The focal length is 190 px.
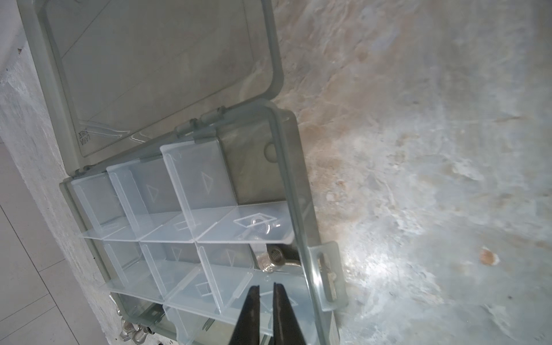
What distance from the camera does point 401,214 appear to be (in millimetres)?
127

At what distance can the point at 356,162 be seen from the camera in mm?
129

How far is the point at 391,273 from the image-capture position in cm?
14.1

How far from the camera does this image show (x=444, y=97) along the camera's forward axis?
0.332ft

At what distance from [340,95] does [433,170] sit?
2.66 inches

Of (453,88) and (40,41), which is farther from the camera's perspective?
(40,41)

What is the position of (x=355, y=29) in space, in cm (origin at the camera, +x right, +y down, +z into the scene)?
(5.0, -8.2, 10.9)

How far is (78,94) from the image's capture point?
0.804ft

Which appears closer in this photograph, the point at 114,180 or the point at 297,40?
the point at 297,40

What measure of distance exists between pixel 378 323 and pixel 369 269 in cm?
4.9

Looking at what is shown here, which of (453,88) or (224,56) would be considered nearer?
(453,88)

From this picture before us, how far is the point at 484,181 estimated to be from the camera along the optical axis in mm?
104

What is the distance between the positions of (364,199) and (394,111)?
55mm

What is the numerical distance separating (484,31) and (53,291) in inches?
32.59

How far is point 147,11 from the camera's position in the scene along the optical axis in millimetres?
164

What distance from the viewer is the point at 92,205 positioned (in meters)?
0.202

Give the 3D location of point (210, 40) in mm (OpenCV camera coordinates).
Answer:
(-42, -103, 147)

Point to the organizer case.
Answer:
[295,191]
